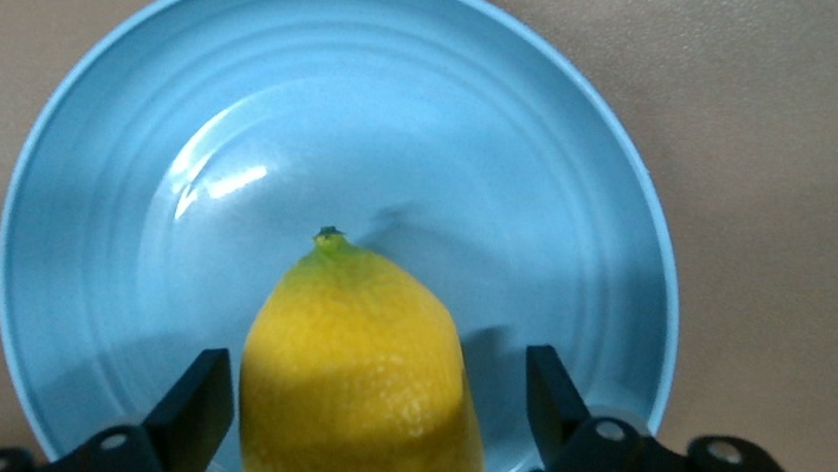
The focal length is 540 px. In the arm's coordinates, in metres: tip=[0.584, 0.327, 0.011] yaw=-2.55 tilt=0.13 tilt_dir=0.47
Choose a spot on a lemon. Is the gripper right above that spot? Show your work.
Lemon: at (354, 394)
Spot straight below the gripper: (379, 357)
Offset right in the picture ≈ 0.003 m
Offset up in the picture ≈ 0.014 m (measured parallel to the ground, though from here the point appears below the landing spot)
Picture right, in the arm's axes = (cos(yaw), sin(yaw)) = (cos(-2.55), sin(-2.55)) = (-0.830, -0.558)
Picture up, in the arm's axes = (-sin(yaw), cos(yaw)) = (0.558, -0.830)
Move = offset right * picture right + offset up * picture up = 0.003 * (-0.830, -0.558) + 0.014 * (0.558, -0.830) = (0.005, -0.013) m
Target = tip + move = (0.584, 0.327) + (0.005, -0.013) = (0.589, 0.314) m
Length of the move = sqrt(0.005^2 + (-0.013)^2) = 0.014 m
Lined up (within 0.02 m)? 0.014 < 0.02, so yes
